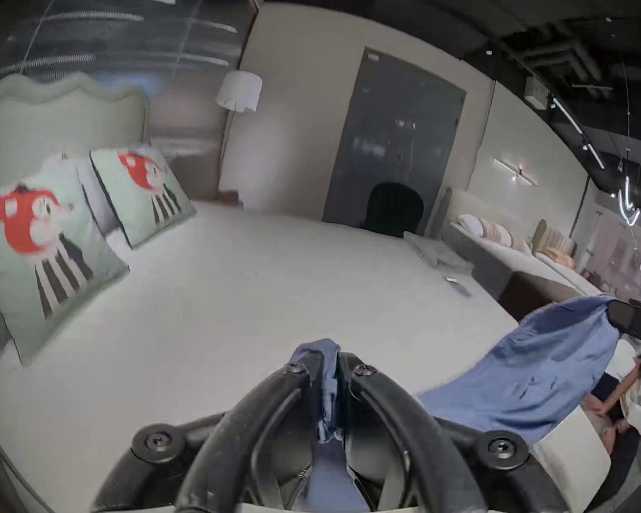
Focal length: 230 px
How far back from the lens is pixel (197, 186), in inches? 77.7
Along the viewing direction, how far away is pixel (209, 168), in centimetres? 210.7
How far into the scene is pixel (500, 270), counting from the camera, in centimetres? 162.1
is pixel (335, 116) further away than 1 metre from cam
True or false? true
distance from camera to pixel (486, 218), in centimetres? 259.4
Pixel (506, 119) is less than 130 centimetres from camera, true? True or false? false
